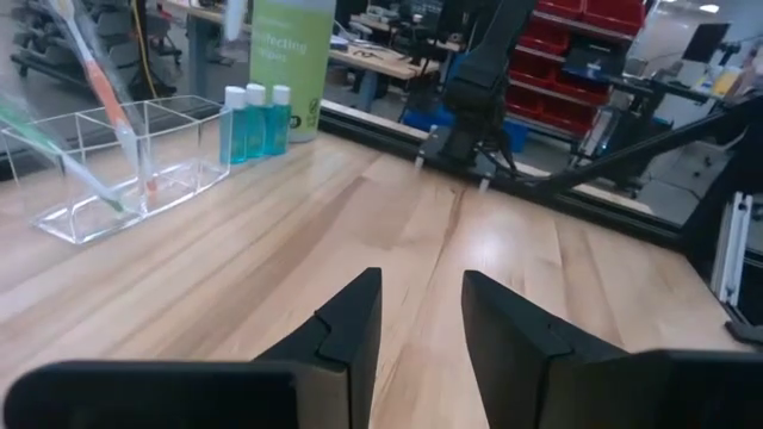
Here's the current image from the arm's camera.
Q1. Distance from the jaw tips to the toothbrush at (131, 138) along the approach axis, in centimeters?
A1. 22.2 cm along the approach axis.

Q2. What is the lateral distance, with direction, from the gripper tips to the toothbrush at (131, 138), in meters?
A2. That's 0.220 m left.

